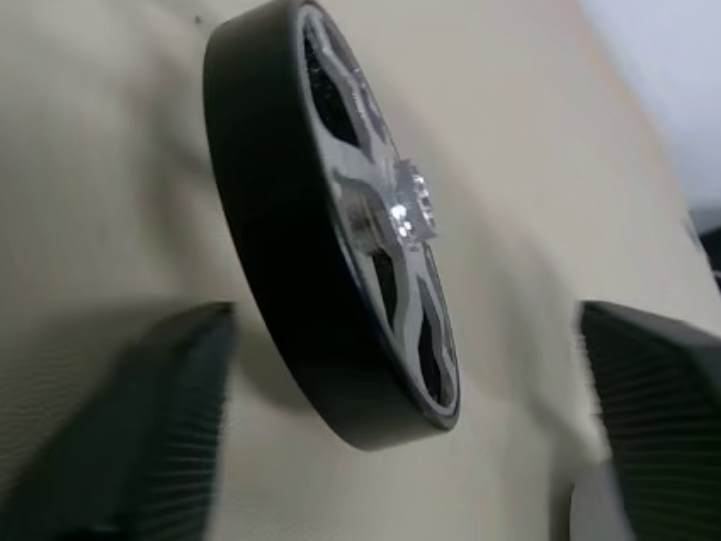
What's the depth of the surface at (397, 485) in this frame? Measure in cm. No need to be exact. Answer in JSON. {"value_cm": 15}
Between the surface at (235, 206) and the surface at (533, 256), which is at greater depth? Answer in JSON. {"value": "surface at (533, 256)"}
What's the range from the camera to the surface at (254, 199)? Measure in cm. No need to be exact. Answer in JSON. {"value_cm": 9}
